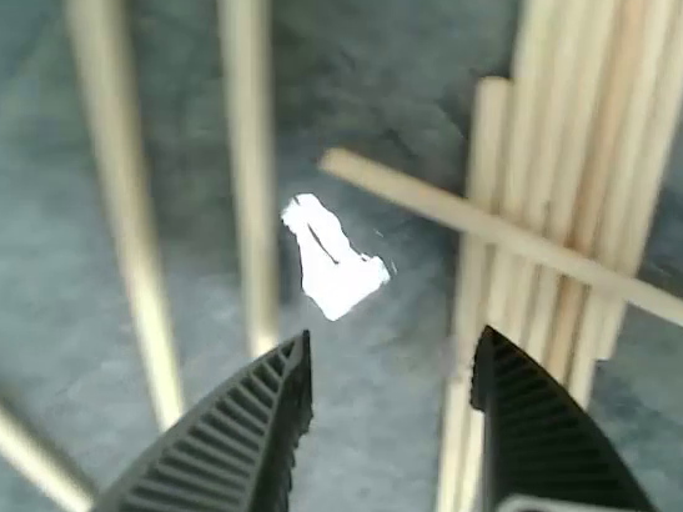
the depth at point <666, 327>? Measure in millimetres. Roughly 152 mm
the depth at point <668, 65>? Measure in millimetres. Roughly 100 mm
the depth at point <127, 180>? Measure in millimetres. Roughly 100 mm
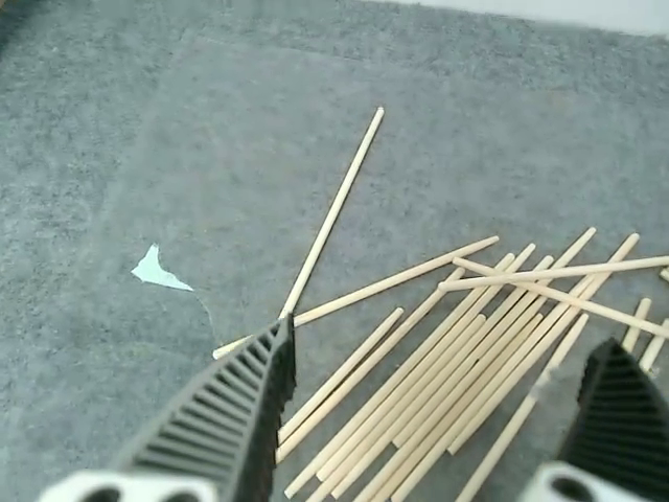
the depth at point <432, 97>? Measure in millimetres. Roughly 296 mm
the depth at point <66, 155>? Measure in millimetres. Roughly 255 mm
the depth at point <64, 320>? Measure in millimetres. Roughly 231 mm
